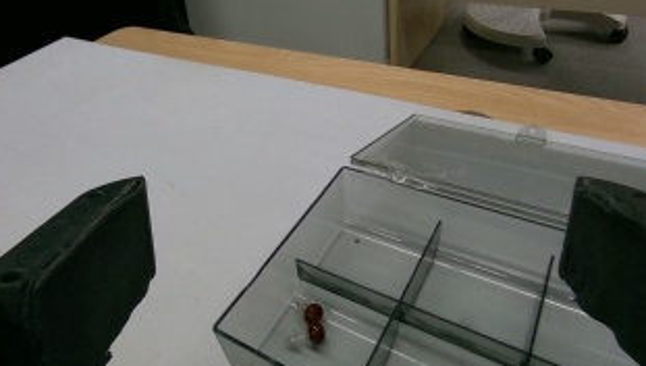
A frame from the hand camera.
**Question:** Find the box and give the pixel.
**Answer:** 455,298

